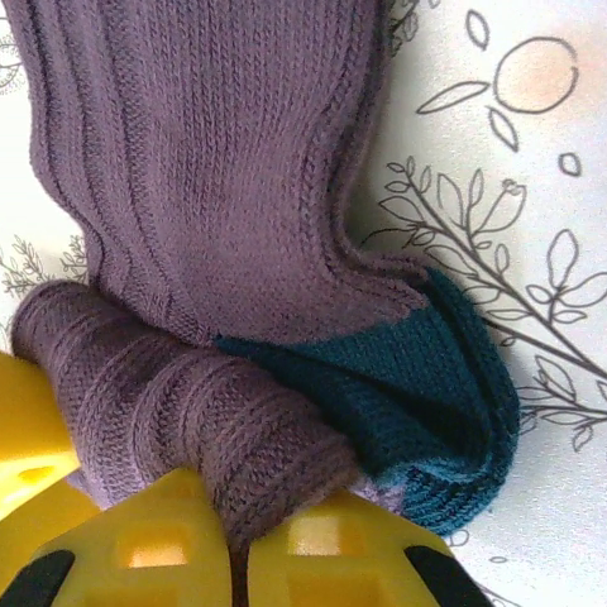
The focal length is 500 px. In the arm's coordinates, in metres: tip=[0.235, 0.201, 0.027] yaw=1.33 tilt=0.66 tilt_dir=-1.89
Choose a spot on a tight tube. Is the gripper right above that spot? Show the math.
Tight tube: at (191, 417)
Where the gripper would land: (294, 437)
Offset right in the picture ≈ -0.004 m
Offset up in the picture ≈ 0.020 m
Picture right, in the arm's axes = (cos(yaw), sin(yaw)) = (cos(1.33), sin(1.33)) = (0.238, 0.971)
Picture up, in the arm's axes = (-sin(yaw), cos(yaw)) = (-0.971, 0.238)
Move = offset right × picture right + offset up × picture up = -0.004 × (0.238, 0.971) + 0.020 × (-0.971, 0.238) = (-0.020, 0.001) m
New position = tip + move = (0.235, 0.201) + (-0.020, 0.001) = (0.215, 0.202) m
Length of the move = √((-0.020)² + 0.001²) = 0.02002 m
Lined up (within 0.02 m)? 0.02002 ≥ 0.02, so no
